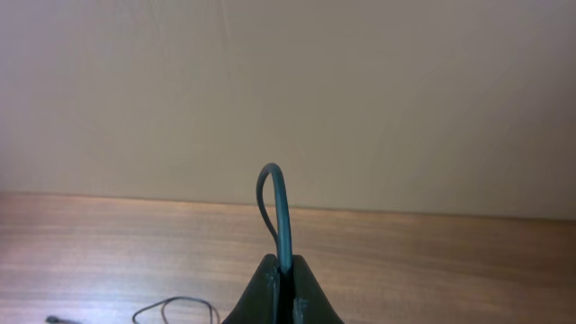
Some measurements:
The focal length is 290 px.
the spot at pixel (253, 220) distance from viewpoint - 624 millimeters
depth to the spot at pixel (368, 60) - 407 millimeters
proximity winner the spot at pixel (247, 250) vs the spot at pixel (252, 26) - the spot at pixel (252, 26)
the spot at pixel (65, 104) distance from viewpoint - 543 millimeters
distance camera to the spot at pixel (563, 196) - 521 millimeters
